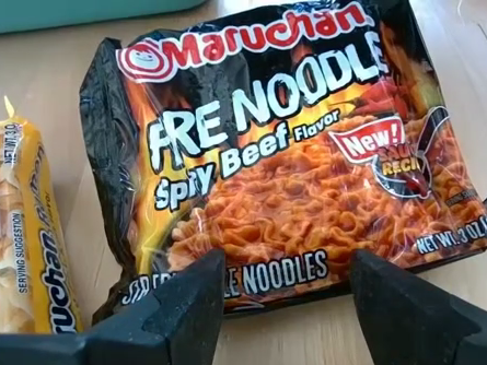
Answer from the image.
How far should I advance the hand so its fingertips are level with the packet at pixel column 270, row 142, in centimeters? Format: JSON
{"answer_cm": 2.4}
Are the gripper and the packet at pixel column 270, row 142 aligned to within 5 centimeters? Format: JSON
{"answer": true}
